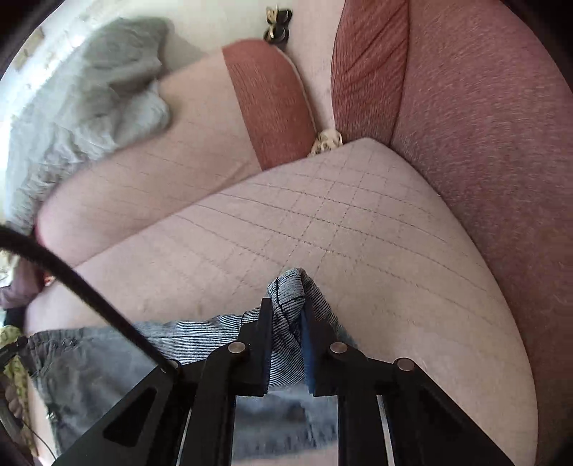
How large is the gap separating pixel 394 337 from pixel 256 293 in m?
0.134

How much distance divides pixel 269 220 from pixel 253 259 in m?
0.054

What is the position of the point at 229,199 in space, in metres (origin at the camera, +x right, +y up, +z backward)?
(-0.079, 0.070, -0.312)

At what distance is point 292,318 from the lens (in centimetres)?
11.4

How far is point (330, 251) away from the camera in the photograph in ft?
0.715

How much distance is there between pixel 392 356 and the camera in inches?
5.79

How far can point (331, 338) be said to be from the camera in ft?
0.274

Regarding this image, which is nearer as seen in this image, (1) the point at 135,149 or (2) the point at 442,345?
(2) the point at 442,345

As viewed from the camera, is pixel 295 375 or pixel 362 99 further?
pixel 362 99

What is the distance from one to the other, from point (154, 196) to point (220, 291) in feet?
0.720

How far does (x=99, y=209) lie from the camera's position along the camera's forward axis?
31.0 cm

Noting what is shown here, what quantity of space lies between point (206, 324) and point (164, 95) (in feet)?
1.057

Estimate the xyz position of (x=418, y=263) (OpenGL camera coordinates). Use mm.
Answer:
(129, -15, -184)

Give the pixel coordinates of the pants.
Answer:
(107, 362)

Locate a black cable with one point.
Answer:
[87,289]

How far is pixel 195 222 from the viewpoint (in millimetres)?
307

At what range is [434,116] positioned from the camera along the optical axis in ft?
0.688

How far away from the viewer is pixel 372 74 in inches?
8.83
